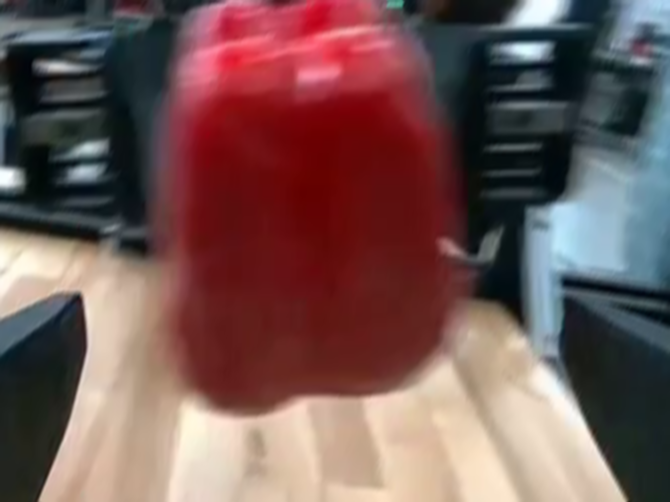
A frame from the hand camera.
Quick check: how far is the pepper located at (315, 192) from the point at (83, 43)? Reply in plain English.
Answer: It comes to 11.8 cm.
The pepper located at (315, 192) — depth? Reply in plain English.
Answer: 10.6 cm.
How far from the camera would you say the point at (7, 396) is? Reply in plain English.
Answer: The depth is 7.7 cm.
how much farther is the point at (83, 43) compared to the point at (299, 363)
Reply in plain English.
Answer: 6.5 cm farther.
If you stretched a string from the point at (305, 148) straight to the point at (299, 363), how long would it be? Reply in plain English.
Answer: Estimated: 4.0 cm.
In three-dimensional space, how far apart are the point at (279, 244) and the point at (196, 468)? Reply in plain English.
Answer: My estimate is 32.2 cm.
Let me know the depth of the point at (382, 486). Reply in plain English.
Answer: It's about 41.5 cm away.
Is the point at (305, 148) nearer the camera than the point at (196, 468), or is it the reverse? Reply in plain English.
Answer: The point at (305, 148) is nearer the lens.
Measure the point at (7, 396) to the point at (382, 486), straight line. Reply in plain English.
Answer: approx 36.8 cm
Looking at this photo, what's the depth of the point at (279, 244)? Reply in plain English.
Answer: That's 10.9 cm.
